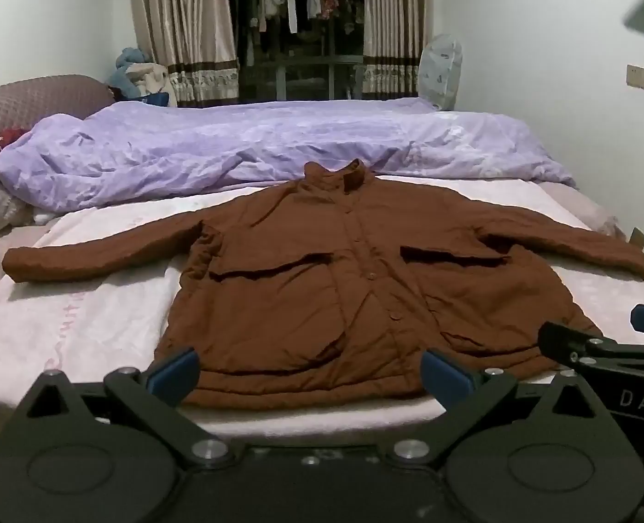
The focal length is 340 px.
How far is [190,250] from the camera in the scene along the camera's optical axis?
48.3 centimetres

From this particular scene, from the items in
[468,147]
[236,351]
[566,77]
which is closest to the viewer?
[236,351]

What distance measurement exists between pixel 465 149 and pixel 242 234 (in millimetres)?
731

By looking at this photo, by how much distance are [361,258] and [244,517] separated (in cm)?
45.4

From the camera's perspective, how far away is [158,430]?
0.062 metres

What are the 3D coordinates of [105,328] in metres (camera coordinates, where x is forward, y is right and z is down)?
(0.394, -0.294, 0.091)

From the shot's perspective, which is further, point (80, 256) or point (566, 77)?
point (566, 77)

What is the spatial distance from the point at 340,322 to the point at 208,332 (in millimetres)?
150

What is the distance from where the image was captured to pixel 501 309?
0.381 metres

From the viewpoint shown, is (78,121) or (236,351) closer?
(236,351)

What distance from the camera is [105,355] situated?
1.158 ft

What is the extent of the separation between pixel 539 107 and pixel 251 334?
1.912m

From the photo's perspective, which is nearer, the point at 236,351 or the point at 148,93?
the point at 236,351

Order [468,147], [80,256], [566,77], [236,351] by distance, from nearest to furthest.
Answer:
[236,351], [80,256], [468,147], [566,77]

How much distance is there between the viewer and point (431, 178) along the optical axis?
817 mm

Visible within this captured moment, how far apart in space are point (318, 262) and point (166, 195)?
1.611ft

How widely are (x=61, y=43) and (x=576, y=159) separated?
3.060 metres

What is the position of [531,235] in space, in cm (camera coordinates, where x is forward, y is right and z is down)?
(49.9, 35.0, -4.6)

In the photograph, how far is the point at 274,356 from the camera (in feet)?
1.093

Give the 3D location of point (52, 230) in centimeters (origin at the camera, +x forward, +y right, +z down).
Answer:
(65.2, -66.0, -7.9)

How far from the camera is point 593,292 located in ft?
1.423

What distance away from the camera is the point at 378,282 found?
0.436m

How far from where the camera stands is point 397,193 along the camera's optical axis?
686mm
